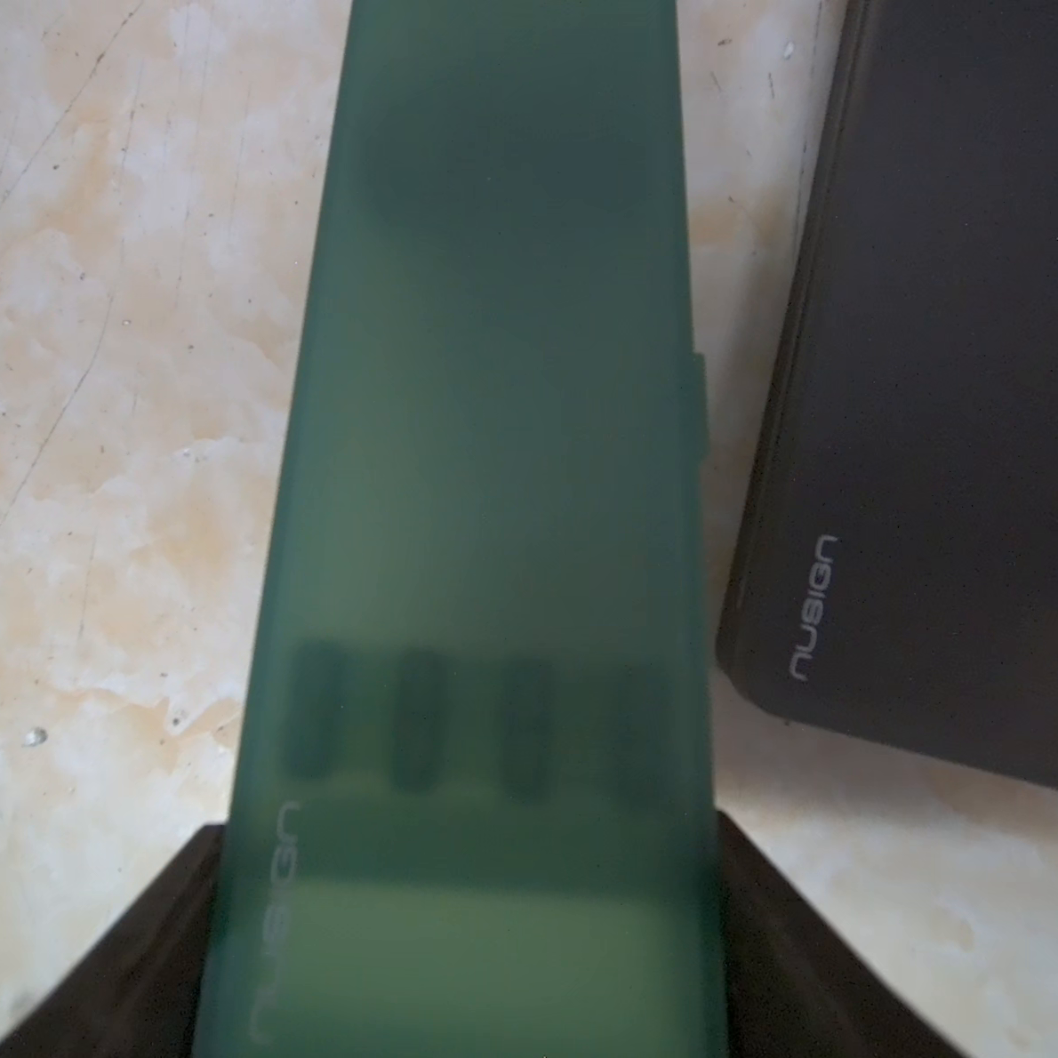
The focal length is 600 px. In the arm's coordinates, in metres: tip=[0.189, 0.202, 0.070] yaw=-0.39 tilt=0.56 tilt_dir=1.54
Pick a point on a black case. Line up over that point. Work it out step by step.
Black case: pixel (1048, 142)
Spot straight below the gripper: (506, 747)
Error right in the picture ≈ 0.106 m
Error up in the picture ≈ 0.120 m
Picture right, in the arm's axes = (cos(yaw), sin(yaw)) = (cos(-0.39), sin(-0.39)) = (0.925, -0.380)
Picture up, in the arm's axes = (-sin(yaw), cos(yaw)) = (0.380, 0.925)
Move = error right * picture right + error up * picture up = 0.106 * (0.925, -0.380) + 0.120 * (0.380, 0.925) = (0.144, 0.071) m
New position = tip + move = (0.189, 0.202) + (0.144, 0.071) = (0.333, 0.273) m
Length of the move = sqrt(0.144^2 + 0.071^2) = 0.161 m
Lined up already (within 0.02 m)? 0.161 >= 0.02, so no
